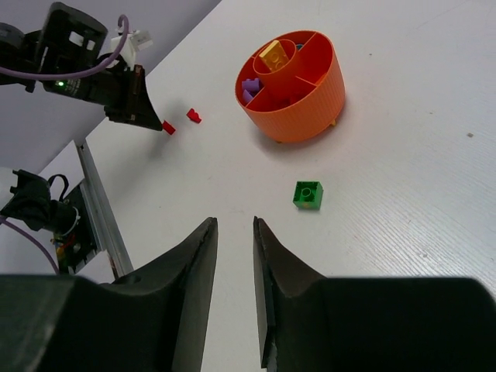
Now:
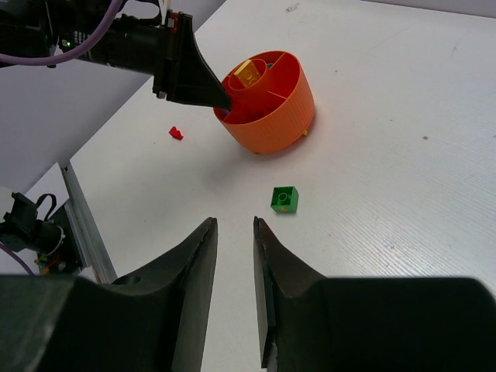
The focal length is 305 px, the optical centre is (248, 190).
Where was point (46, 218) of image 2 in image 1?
[60, 198]
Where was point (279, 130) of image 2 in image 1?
[306, 120]
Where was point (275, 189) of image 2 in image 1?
[298, 183]
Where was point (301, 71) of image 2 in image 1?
[333, 55]
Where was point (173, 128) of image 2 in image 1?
[192, 110]
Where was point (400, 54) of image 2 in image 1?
[446, 37]
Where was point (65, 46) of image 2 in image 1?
moved
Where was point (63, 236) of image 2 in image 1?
[78, 217]
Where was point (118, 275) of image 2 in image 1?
[131, 261]
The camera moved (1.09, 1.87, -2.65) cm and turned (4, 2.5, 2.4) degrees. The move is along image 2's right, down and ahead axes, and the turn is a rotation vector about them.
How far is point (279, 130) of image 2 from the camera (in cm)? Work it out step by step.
Same point in image 1: (306, 120)
Lens distortion: small
With the camera's turn undone = (306, 120) rotated by (-4, -2.5, -2.4) degrees = (289, 140)
Shift in x = 289 - 279 = 10 px
Pixels from centre = 289 - 248 = 41 px
Depth = (focal length * move right - pixels from centre * move ahead) / shift = (305 * 1.09 - 41 * (-2.65)) / 10 = (332.45 - (-108.65)) / 10 = 441.1 / 10 = 44.1 cm
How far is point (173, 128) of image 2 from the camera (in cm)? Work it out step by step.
Same point in image 1: (192, 110)
Lens distortion: small
With the camera's turn undone = (192, 110) rotated by (-4, -2.5, -2.4) degrees = (176, 134)
Shift in y = 134 - 128 = 6 px, too small to triangulate
Depth by eye ≈ 64.8 cm
